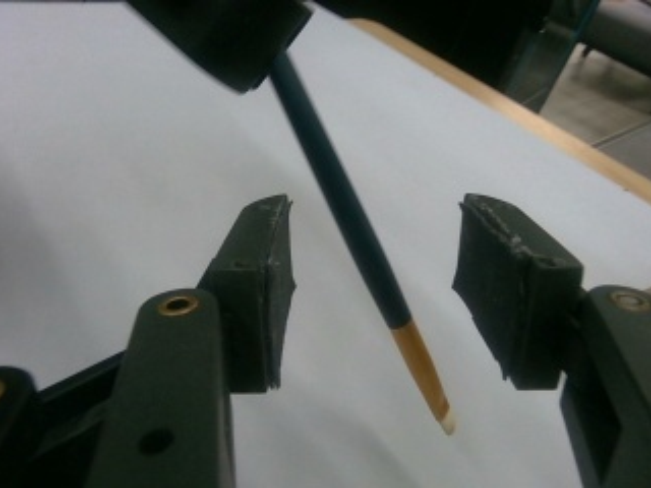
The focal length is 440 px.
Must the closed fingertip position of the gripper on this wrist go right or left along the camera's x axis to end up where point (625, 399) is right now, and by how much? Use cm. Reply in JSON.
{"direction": "right", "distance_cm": 2.5}

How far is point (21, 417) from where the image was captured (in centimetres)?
5.7

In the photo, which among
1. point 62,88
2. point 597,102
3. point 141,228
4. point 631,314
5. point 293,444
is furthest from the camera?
point 597,102

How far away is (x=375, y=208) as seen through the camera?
10.05 inches

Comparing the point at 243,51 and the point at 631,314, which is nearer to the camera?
the point at 631,314

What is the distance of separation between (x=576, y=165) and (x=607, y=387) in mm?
337

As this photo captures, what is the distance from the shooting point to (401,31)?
135.6 centimetres

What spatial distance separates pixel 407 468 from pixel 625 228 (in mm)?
242

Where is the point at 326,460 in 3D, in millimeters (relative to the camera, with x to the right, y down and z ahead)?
(1, 73, 149)

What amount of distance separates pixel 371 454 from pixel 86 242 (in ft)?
0.49

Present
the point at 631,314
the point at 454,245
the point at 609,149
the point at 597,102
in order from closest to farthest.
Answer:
the point at 631,314, the point at 454,245, the point at 609,149, the point at 597,102

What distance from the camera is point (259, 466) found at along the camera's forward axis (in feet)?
0.47

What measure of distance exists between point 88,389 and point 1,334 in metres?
0.12

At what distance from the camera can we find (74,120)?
0.26m

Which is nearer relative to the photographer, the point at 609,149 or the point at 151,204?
the point at 151,204

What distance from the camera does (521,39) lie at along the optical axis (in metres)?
1.33

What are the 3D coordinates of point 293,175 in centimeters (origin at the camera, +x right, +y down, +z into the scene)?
(-1.8, -4.0, 26.3)

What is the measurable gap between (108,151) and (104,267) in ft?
0.29

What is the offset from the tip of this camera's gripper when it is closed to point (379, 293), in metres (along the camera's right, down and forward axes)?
(0.000, 0.006, 0.001)

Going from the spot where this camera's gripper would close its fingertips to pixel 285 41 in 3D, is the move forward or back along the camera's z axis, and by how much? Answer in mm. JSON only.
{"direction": "back", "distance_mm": 18}

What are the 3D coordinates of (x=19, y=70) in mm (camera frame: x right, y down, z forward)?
(-195, -111, 290)

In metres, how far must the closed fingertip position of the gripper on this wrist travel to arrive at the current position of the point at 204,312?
0.05

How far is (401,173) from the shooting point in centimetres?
28.8

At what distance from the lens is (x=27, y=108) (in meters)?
0.26

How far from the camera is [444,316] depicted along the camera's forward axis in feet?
0.67

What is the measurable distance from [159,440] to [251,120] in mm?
271

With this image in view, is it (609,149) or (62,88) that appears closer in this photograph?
(62,88)
